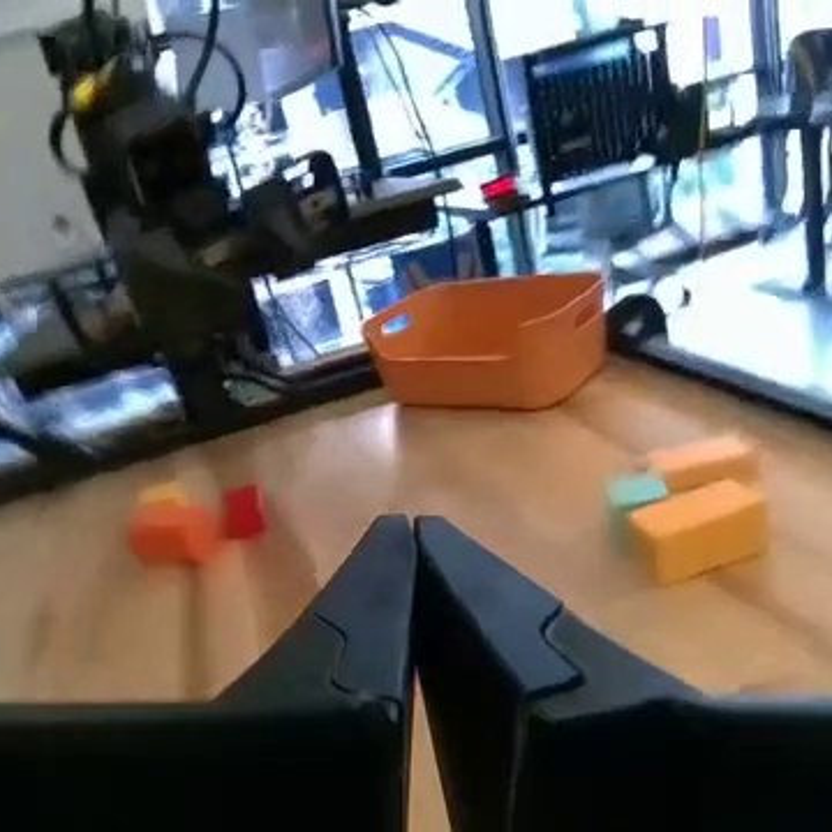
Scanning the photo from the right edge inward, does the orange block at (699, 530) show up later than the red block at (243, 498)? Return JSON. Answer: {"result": "no"}
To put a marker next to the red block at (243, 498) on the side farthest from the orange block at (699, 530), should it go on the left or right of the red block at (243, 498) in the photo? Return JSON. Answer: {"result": "left"}
